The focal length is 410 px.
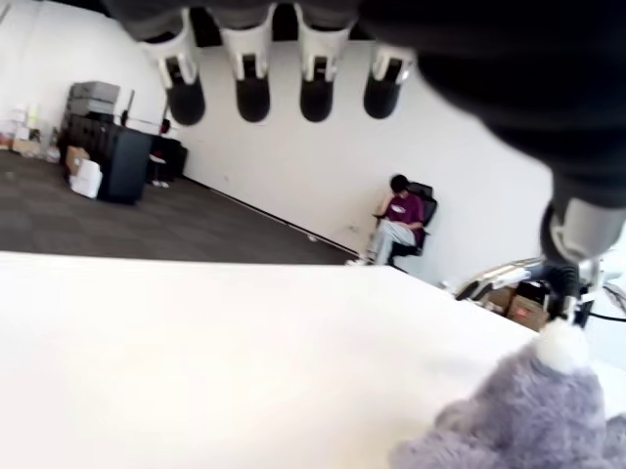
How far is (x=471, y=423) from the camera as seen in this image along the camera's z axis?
200mm

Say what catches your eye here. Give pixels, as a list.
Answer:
- dark cabinet [117, 160]
- person [396, 219]

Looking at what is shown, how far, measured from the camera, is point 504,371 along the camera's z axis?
206mm

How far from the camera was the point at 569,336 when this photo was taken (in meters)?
0.18
